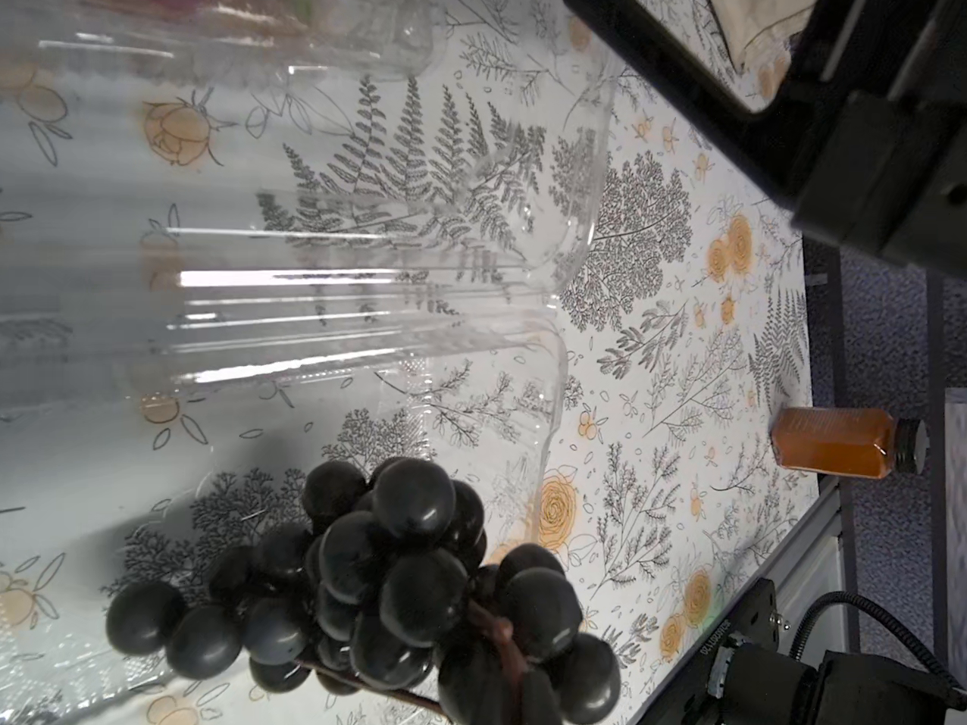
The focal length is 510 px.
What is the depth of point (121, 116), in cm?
15.1
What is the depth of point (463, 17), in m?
0.231
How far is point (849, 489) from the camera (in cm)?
59.8
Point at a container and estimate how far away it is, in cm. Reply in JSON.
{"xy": [830, 441], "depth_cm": 43.3}
